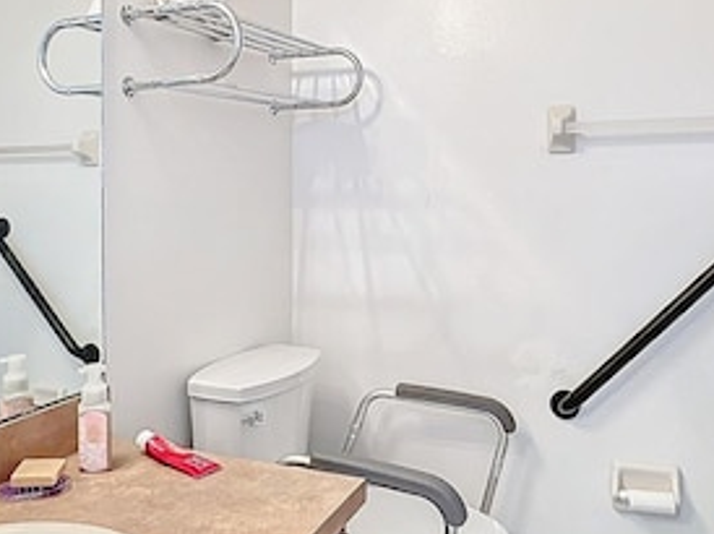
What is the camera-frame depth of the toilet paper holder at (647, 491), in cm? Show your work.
Opposite edges: (611, 491), (682, 491)
True size across the view ≈ 17.3 cm
Size in the image = 682 - 611 = 71 px
Focal length ≈ 700 px
Depth = focal length * true size / size in the image = 700 * 17.3 / 71 = 170.6 cm
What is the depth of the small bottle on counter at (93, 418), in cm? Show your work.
Opposite edges: (94, 363), (93, 473)
True size across the view ≈ 18.0 cm
Size in the image = sqrt((94 - 93)^2 + (473 - 363)^2) = 110 px
Depth = focal length * true size / size in the image = 700 * 18.0 / 110 = 114.5 cm
